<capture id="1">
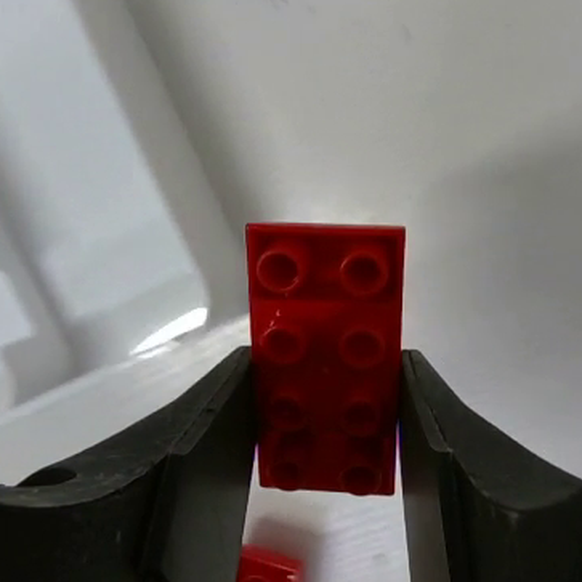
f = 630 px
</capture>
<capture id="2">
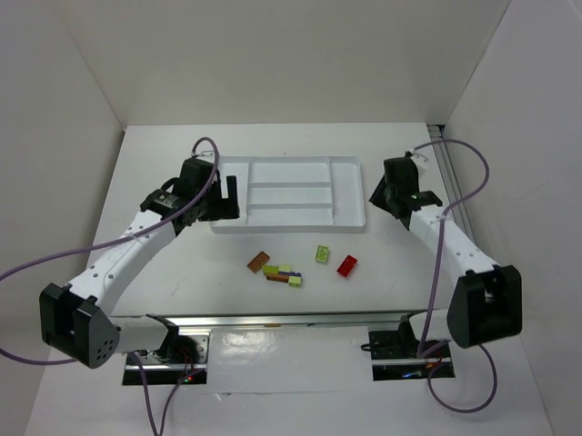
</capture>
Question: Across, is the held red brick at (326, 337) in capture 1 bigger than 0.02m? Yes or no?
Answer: yes

